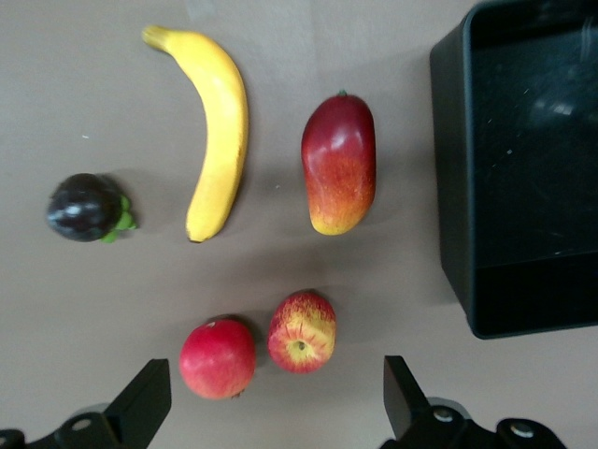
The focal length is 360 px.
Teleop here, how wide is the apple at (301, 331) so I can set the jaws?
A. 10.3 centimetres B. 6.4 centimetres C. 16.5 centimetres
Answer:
B.
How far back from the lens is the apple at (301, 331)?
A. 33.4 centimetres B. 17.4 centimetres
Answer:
A.
